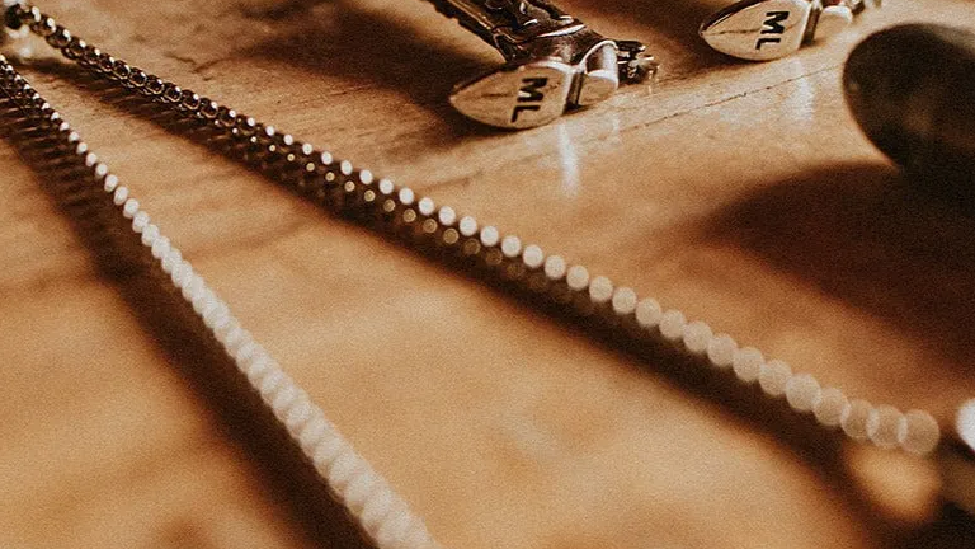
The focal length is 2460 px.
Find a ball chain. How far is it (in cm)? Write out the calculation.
Location: (497, 250)
Edge pixels: (8, 23), (931, 451)
Size in pixels = √((931 − 8)² + (451 − 23)²) = 1017 px
Actual size ≈ 8.1 cm
Distance from the camera = focal length × actual size / size in pixels = 2460 × 8.1 / 1017 = 19.6 cm
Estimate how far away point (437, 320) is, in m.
0.191
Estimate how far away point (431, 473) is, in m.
0.178
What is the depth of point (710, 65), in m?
0.225
